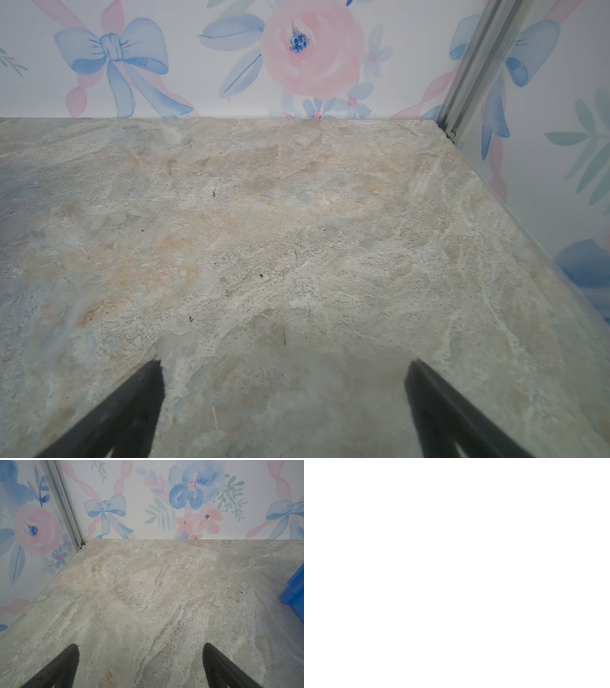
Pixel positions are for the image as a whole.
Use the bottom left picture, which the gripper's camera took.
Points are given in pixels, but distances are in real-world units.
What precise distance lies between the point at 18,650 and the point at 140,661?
7.16 inches

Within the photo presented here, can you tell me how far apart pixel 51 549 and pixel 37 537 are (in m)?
0.05

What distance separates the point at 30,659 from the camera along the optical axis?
161 mm

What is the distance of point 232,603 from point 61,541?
1.586ft

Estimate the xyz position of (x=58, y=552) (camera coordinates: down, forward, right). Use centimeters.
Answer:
(-6.4, 37.5, -29.4)

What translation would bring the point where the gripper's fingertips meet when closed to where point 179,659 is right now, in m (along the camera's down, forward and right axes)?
(0.052, 0.077, 0.045)

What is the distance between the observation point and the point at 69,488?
0.38 metres

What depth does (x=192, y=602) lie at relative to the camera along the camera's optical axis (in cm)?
24.0

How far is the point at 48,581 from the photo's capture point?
33.9 cm

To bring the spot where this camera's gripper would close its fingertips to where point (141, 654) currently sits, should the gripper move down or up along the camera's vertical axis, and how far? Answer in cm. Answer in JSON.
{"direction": "down", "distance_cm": 5.1}

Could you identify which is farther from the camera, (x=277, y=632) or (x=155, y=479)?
(x=155, y=479)

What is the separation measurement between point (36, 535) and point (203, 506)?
18.69 inches

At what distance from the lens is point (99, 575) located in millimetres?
296

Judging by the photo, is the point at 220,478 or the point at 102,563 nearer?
the point at 102,563

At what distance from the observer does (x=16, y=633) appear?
18.7 cm

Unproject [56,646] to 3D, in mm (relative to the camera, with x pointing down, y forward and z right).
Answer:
(100, 175, -142)

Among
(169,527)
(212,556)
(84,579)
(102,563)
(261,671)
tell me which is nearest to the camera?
(261,671)

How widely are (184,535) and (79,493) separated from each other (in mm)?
365

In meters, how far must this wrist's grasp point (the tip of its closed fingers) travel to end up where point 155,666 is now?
0.09

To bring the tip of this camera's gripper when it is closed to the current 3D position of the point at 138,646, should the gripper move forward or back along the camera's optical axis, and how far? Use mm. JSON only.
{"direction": "forward", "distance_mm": 86}

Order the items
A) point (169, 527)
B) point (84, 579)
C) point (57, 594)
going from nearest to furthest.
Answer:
point (57, 594)
point (84, 579)
point (169, 527)

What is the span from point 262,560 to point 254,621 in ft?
0.63

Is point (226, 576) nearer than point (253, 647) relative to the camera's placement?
No

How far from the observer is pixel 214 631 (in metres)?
0.20

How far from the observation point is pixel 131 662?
0.16 metres

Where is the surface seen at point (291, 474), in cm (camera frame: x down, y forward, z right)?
(-23.6, 36.3, 35.2)

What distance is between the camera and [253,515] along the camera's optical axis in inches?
16.39
